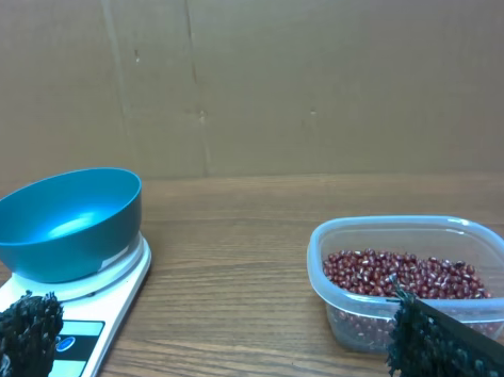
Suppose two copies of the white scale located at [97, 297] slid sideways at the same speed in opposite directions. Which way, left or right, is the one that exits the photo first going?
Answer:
Left
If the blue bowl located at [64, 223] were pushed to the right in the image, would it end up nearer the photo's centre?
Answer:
Yes
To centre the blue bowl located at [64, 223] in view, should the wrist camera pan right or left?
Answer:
Left
